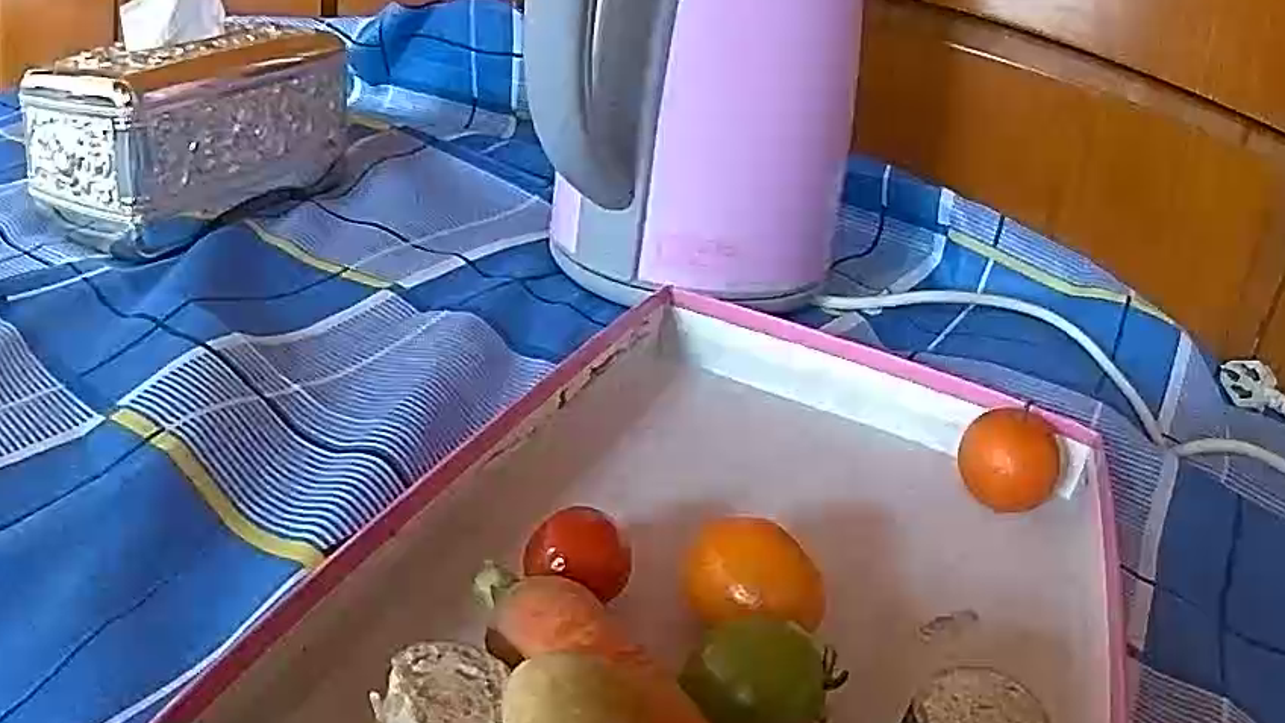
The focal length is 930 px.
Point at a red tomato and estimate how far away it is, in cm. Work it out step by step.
Location: (579, 549)
Edges: (532, 531), (631, 565)
Span in pixels = sqrt((631 - 532)^2 + (565 - 531)^2) = 105 px
Real span: about 2.7 cm
Distance from the camera = focal length * real span / span in pixels = 930 * 2.7 / 105 = 23.9 cm
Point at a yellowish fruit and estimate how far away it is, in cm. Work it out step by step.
Location: (567, 711)
Edges: (502, 711), (643, 711)
Span in pixels = 643 - 502 = 141 px
Real span: about 2.7 cm
Distance from the camera = focal length * real span / span in pixels = 930 * 2.7 / 141 = 17.8 cm
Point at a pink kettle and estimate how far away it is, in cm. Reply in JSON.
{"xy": [697, 44], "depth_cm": 35.9}
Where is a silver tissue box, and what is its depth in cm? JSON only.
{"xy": [184, 137], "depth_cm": 42.0}
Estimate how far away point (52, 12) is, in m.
0.966
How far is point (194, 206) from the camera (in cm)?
44.6
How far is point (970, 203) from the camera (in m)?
0.523
